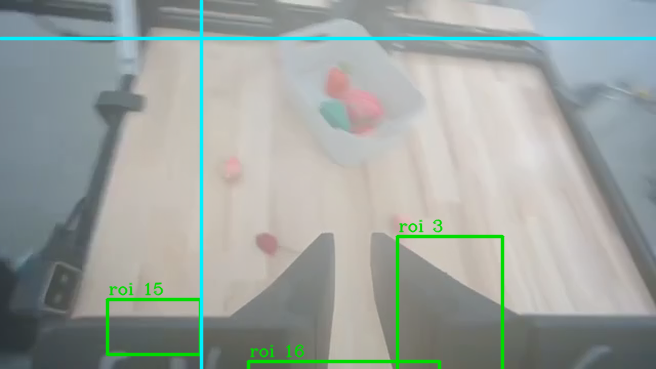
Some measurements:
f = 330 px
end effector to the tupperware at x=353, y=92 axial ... 40.3 cm.
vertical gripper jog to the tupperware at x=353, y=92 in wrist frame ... Up by 1.3 cm.
